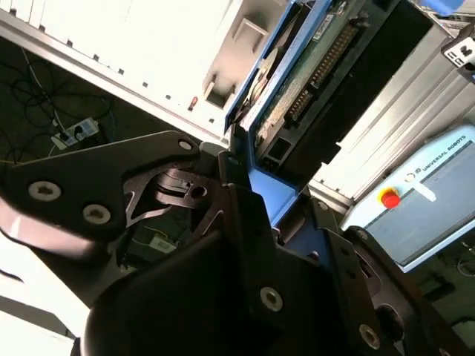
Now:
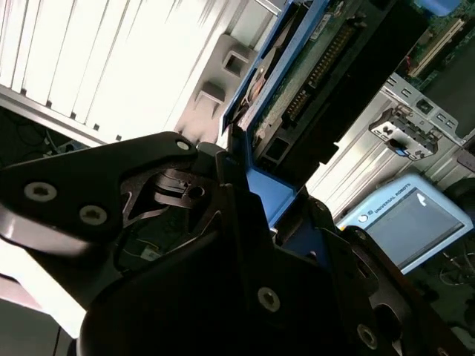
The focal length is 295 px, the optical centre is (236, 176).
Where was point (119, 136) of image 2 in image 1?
[145, 84]
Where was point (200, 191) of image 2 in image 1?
moved
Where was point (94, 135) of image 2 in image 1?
[119, 80]
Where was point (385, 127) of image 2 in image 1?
[463, 47]
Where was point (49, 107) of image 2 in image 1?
[70, 46]
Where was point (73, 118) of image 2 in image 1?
[96, 60]
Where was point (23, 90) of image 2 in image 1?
[41, 26]
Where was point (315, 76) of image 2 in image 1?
moved
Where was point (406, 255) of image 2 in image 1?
[451, 222]
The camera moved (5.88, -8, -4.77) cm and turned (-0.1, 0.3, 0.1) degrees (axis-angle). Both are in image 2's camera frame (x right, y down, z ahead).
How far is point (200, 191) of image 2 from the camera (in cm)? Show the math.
In image 1: it moved, so can't triangulate
Depth ≈ 11.4 cm
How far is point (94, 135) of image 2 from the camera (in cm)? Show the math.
In image 1: (119, 80)
Lens distortion: small
With the camera's turn undone = (119, 80) rotated by (0.1, -0.3, -0.1) degrees = (117, 79)
Disparity in y = 79 − 135 = -56 px
Pixels from centre = 79 − 176 = -97 px
Depth = (focal length × move down − pixels from centre × move ahead) ÷ disparity = (295 × (-8) − (-97) × (-4.77)) ÷ (-56) = (-2360 − 462.69) ÷ (-56) = -2822.69 ÷ (-56) = 50.4 cm
